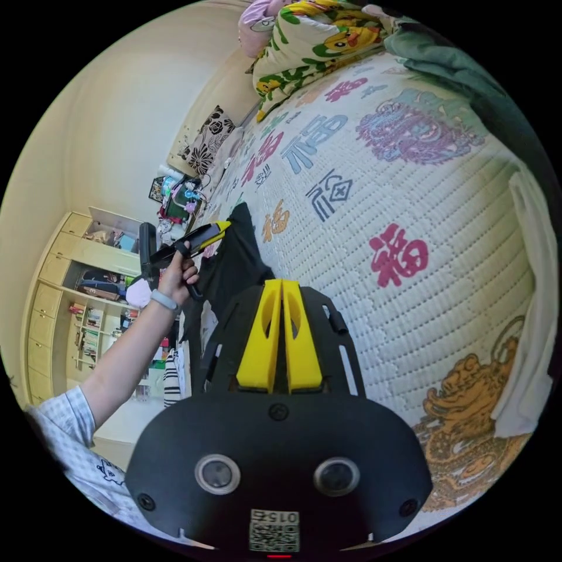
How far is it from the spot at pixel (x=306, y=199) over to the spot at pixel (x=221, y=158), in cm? 150
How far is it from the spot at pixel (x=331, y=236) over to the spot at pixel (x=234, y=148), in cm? 149
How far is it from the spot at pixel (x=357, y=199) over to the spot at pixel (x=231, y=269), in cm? 32
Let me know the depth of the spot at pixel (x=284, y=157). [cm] 35
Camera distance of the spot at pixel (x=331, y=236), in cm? 19
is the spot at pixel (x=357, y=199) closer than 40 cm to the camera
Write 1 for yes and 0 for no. 1
